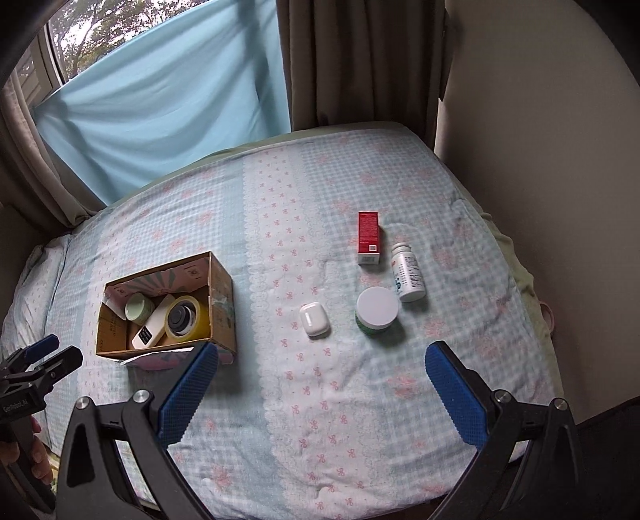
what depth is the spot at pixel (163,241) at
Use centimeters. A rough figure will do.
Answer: Close to 59 centimeters.
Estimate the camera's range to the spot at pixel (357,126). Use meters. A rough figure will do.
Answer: Roughly 0.71 meters from the viewpoint.
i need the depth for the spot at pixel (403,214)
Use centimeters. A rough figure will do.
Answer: Its depth is about 50 centimeters.
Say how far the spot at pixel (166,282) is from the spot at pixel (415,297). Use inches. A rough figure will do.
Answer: It's about 19 inches.
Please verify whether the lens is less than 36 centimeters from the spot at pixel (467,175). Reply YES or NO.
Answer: NO
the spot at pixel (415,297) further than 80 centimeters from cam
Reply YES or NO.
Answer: NO
